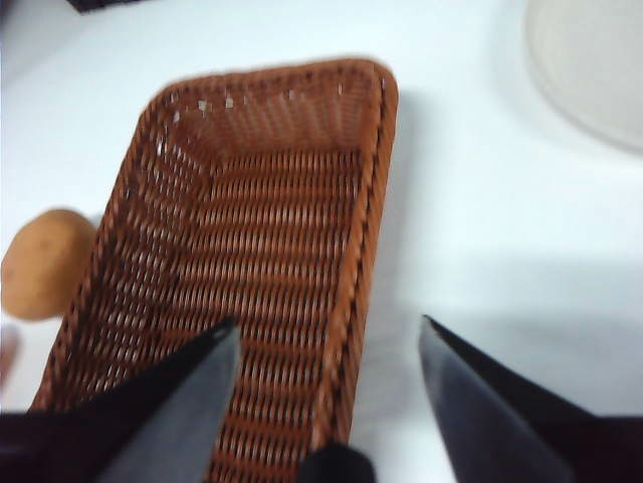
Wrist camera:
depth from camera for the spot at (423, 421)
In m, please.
0.261 meters.
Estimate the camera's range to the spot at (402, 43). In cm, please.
38.0 centimeters.
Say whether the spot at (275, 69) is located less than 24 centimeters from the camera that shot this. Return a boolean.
False
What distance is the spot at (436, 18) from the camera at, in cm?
37.8 centimeters.
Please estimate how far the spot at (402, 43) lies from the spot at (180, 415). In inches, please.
14.3 inches.
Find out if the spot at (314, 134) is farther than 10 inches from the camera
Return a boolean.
True
